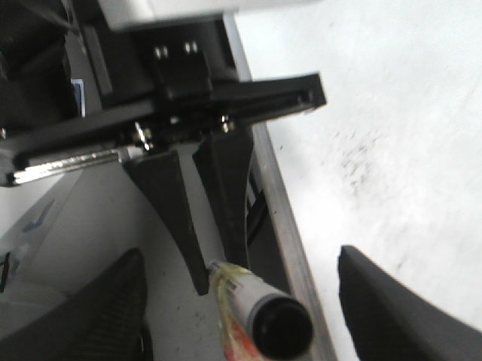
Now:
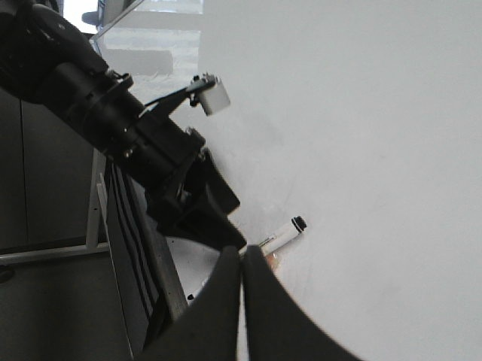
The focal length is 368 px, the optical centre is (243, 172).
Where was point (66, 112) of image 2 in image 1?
moved
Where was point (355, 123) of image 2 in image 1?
out of view
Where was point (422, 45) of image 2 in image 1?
out of view
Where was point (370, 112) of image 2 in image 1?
out of view
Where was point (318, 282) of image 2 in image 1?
out of view
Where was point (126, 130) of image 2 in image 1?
out of view
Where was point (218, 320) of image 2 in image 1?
on the gripper
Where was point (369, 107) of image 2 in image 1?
out of view
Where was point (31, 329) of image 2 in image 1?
[134, 202]
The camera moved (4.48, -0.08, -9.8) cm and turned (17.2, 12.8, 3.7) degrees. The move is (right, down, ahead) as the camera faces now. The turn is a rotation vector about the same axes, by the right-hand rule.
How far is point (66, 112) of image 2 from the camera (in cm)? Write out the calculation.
Match in image 1: it moved, so can't triangulate
Depth by eye ≈ 29.5 cm
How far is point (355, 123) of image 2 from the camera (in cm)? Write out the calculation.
Match in image 1: out of view, so can't triangulate
Depth by eye ≈ 38.7 cm
